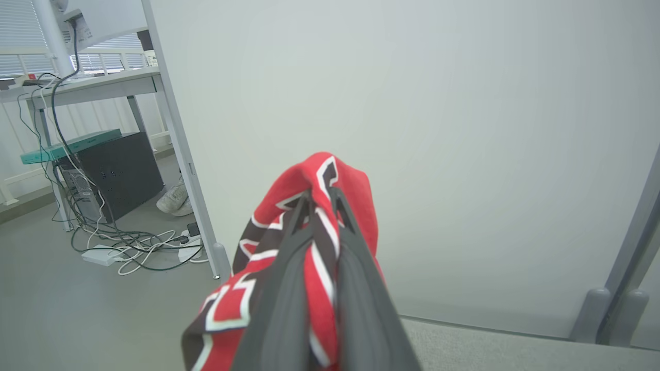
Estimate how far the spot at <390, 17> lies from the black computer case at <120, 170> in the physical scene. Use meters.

1.741 m.

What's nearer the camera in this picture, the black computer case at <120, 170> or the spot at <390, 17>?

The spot at <390, 17>.

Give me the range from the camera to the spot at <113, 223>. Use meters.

1.410 m.

